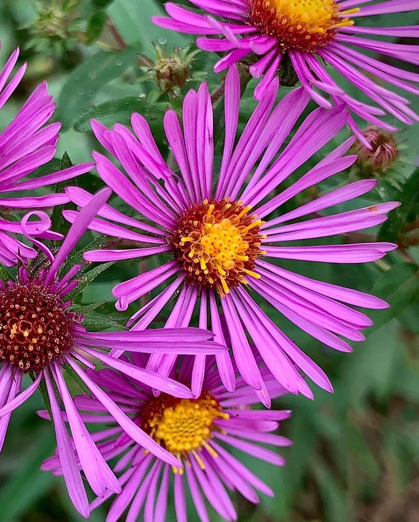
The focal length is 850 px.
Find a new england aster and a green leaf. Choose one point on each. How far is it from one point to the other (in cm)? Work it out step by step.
New england aster: at (237, 232), depth ≈ 12.5 cm
Green leaf: at (122, 114), depth ≈ 12.0 cm
Difference across the image ≈ 2.3 cm
Depth difference = 12.5 - 12.0 = 0.5 cm
Straight-line distance = √(difference across the image² + depth difference²) = √(2.3² + 0.5²) = 2.4 cm
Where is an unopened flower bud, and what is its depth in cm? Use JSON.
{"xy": [377, 151], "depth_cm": 12.7}
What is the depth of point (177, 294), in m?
0.12
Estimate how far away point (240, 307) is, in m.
0.12
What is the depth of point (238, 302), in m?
0.13
